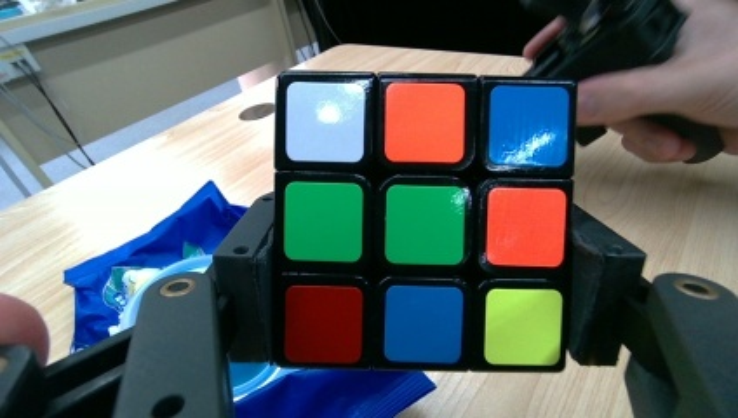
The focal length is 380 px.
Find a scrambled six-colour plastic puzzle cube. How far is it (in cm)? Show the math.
Pixel: (423, 159)
Endpoints: (420, 367), (426, 73)
Span in pixels = sqrt((426 - 420)**2 + (367 - 73)**2) = 294 px
True span ~ 6.2 cm
Depth = focal length * true span / span in pixels = 380 * 6.2 / 294 = 8.0 cm
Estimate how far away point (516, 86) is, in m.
0.077
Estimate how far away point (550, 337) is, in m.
0.078
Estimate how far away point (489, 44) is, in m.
1.076
